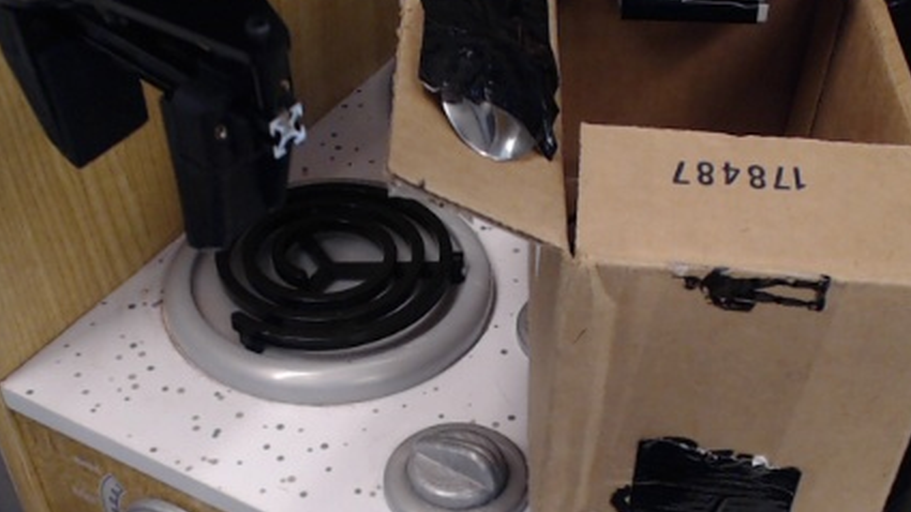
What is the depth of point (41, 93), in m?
0.325
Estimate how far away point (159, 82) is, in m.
0.302
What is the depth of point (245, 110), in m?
0.285
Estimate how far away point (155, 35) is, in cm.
30.2
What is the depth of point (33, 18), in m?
0.311
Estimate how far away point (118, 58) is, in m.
0.307
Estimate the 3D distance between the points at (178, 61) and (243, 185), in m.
0.034
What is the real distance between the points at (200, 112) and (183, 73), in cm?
1.8
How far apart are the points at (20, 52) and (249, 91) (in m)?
0.069
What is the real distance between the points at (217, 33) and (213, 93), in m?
0.015
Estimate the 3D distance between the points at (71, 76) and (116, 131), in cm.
2.4
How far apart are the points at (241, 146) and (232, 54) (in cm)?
2.9
